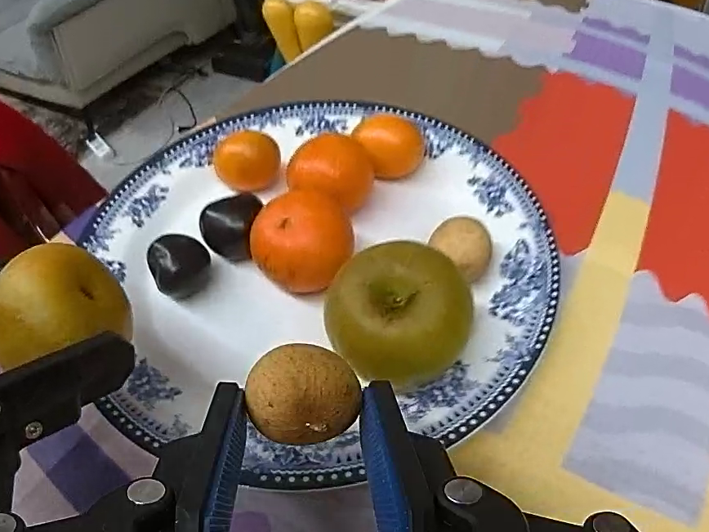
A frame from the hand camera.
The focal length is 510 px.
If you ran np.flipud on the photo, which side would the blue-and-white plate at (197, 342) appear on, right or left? Left.
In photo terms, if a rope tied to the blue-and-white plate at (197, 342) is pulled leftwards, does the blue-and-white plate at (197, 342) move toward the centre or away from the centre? Away from the centre.
